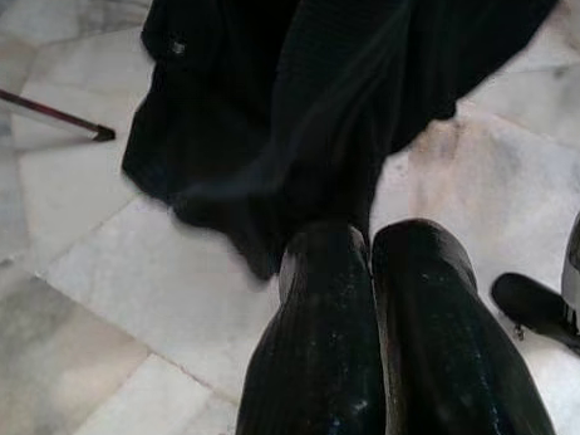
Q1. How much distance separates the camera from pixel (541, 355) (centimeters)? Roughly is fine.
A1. 66 centimeters

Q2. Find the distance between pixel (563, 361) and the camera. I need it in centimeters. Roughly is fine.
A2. 66 centimeters

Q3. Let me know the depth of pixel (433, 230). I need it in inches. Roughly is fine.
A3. 3 inches

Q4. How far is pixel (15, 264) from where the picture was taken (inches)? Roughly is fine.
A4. 31 inches

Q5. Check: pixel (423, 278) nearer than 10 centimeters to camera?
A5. yes

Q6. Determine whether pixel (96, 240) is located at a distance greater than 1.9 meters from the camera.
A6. no

